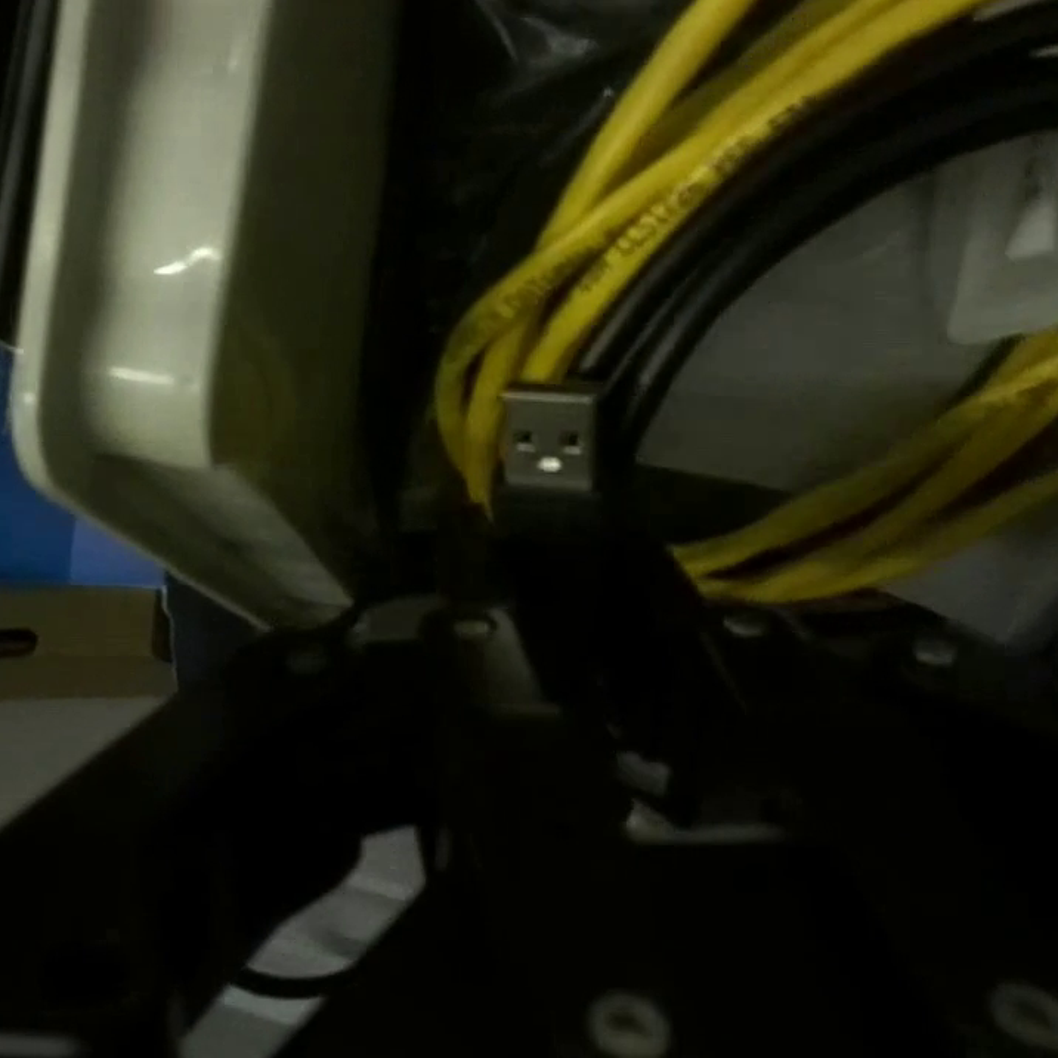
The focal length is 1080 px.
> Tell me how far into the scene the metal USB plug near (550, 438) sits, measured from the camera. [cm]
15.4 cm
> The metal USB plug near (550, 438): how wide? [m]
0.013 m
